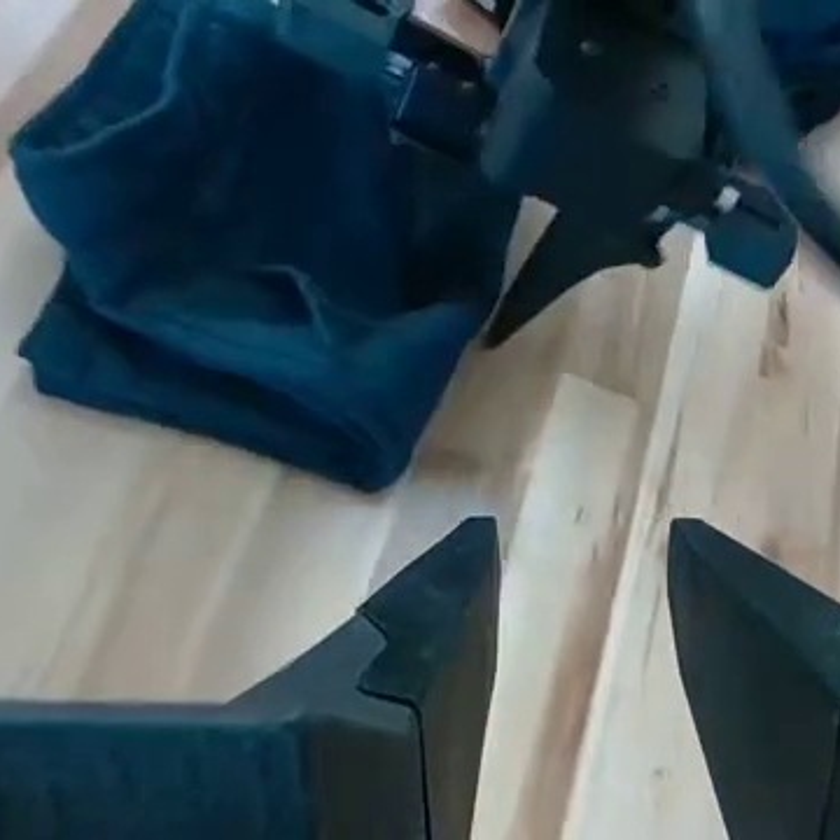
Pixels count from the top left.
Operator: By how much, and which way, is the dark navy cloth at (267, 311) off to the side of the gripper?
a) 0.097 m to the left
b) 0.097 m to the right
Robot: a
